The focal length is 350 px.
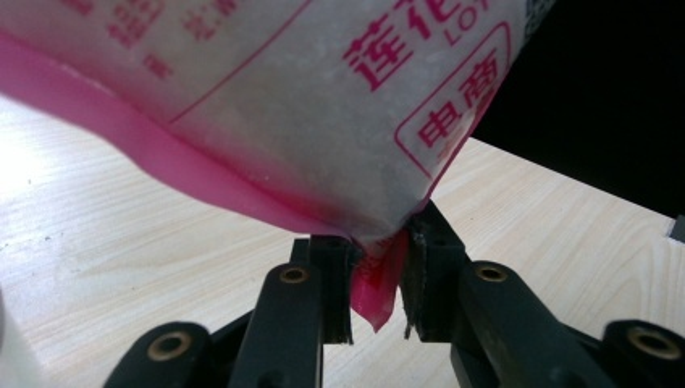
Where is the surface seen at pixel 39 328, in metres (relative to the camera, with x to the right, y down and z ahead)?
(-0.123, 0.055, 0.141)

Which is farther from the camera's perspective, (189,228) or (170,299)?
(189,228)

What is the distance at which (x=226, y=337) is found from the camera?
0.211 ft

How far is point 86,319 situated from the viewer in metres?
0.147

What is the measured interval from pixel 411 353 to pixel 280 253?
0.085 metres

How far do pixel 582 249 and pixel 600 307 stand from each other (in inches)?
2.00

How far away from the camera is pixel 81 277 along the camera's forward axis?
0.538 feet

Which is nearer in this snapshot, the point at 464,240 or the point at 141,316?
the point at 141,316

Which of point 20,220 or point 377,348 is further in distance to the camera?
point 20,220

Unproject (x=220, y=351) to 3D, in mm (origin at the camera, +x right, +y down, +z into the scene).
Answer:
(-22, 28, 62)

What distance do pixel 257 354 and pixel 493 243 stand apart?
0.202 meters

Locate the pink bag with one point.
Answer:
(307, 104)

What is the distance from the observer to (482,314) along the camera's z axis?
0.061 meters

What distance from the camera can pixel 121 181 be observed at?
0.231 metres

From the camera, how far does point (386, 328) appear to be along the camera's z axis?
0.160 metres

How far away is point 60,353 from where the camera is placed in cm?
13.4

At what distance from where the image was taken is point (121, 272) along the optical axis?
6.68 inches

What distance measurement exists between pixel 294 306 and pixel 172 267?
13.8 cm
